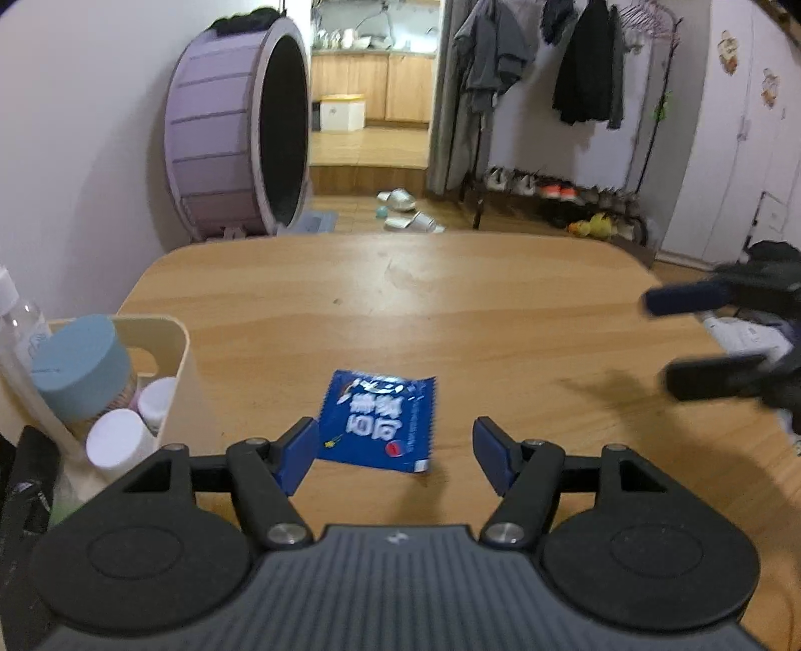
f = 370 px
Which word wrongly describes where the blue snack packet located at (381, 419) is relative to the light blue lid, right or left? left
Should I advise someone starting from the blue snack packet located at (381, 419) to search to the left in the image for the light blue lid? yes
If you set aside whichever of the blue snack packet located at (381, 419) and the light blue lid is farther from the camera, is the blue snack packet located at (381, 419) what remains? no
